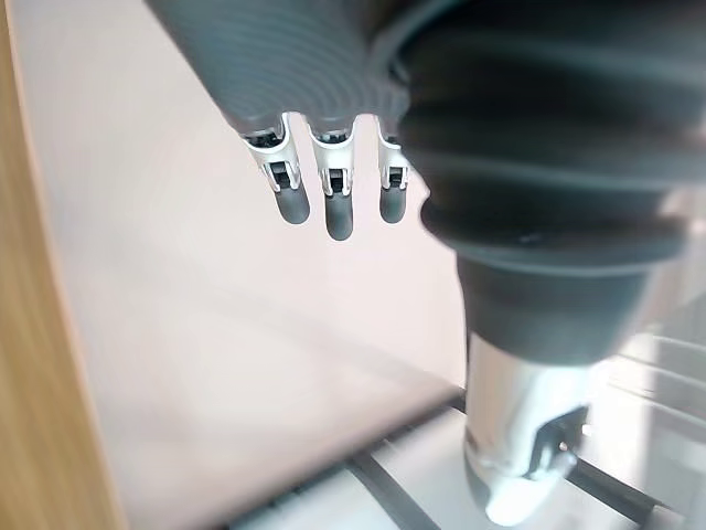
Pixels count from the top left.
closer: the spot at (545,76) or the spot at (67,451): The spot at (545,76).
the spot at (471,314) camera range: 75mm.
measured depth of the spot at (406,170): 158mm.
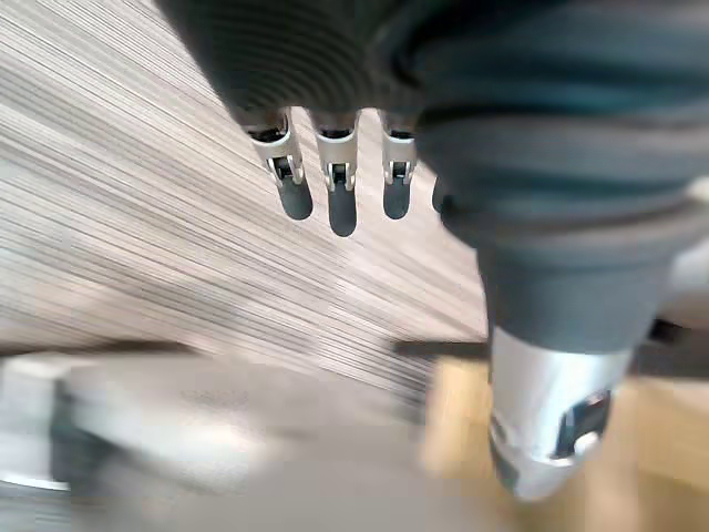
closer: the spot at (34,381) or the spot at (482,135): The spot at (482,135).
the spot at (283,87) camera range: 69mm.
measured depth of the spot at (432,512): 305mm.
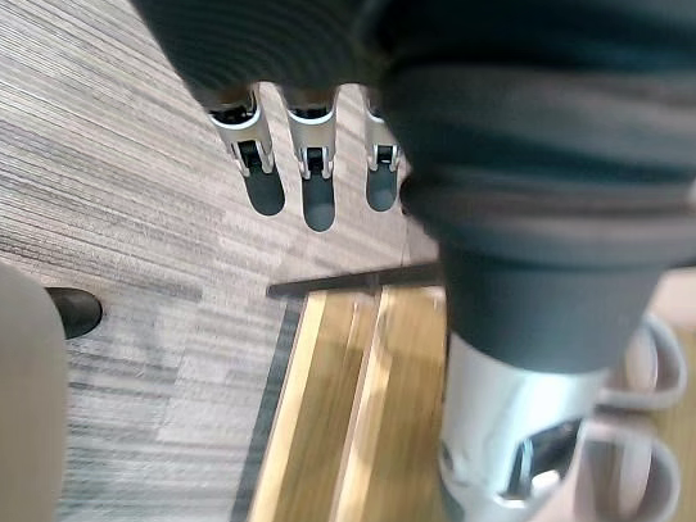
closer: the spot at (233,340) or the spot at (99,348): The spot at (99,348).
the spot at (247,271) camera range: 609mm.
measured depth of the spot at (222,495): 555mm.
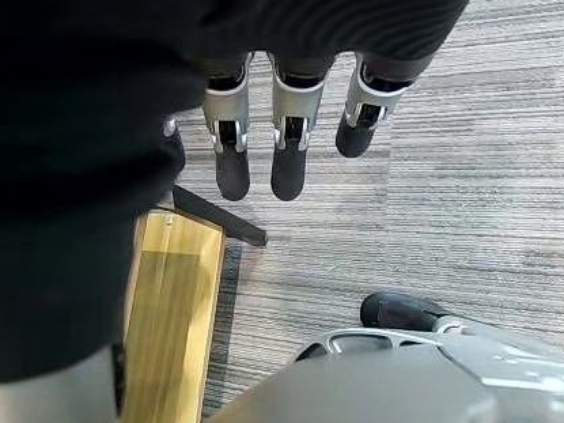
closer: the spot at (178,280) or the spot at (383,21): The spot at (383,21).
the spot at (309,418) camera range: 85mm.
measured depth of the spot at (449,74): 575mm.
